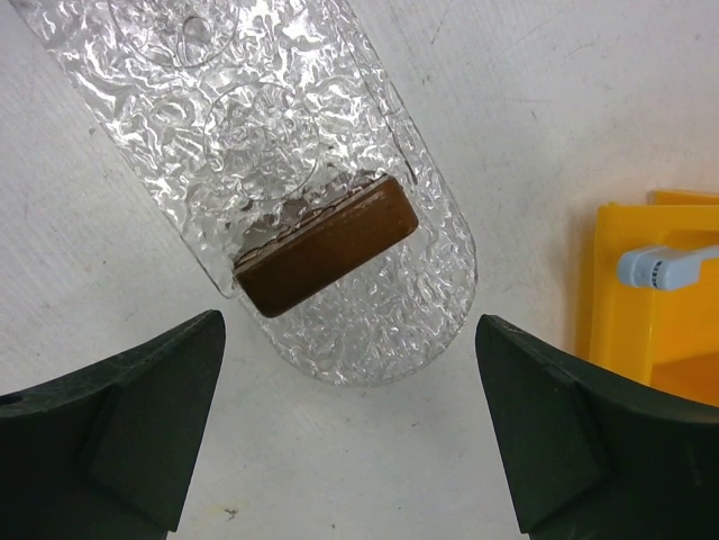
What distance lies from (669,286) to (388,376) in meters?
0.139

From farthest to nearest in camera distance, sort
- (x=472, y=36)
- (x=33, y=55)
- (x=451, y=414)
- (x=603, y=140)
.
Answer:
(x=451, y=414), (x=603, y=140), (x=472, y=36), (x=33, y=55)

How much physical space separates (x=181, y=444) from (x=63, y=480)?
0.155 feet

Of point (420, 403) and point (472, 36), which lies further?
point (420, 403)

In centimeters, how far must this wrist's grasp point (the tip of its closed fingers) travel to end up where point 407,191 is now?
9.5

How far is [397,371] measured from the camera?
24.6cm

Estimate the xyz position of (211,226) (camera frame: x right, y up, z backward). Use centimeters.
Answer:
(-6.9, 2.0, -20.9)

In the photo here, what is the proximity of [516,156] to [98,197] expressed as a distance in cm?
20.2

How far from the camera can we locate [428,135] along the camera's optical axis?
0.216m

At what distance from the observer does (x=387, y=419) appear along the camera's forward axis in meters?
0.253

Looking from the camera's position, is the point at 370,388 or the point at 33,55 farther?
the point at 370,388

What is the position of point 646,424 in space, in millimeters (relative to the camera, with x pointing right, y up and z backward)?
(41, -22, -63)

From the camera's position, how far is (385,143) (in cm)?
21.3

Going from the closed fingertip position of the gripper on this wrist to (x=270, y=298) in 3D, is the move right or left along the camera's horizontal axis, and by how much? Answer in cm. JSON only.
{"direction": "left", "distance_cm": 2.4}

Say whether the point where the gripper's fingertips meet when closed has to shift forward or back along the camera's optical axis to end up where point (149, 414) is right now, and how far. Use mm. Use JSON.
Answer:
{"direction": "back", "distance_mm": 54}

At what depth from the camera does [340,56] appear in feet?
0.655

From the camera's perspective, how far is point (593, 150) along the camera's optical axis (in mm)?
233

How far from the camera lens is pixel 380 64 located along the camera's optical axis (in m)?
0.203

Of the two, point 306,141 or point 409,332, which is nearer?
point 306,141

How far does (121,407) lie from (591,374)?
94mm

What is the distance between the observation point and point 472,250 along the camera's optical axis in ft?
0.770

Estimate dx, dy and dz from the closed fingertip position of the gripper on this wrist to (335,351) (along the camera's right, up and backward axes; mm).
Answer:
(-9, -26, -87)

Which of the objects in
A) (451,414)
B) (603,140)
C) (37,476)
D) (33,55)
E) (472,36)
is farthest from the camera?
(451,414)

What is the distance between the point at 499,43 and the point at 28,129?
21.5 cm

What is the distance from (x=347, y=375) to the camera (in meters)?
0.241

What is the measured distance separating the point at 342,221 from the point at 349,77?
99mm

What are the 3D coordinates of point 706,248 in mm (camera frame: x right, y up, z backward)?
(169, 10, -212)
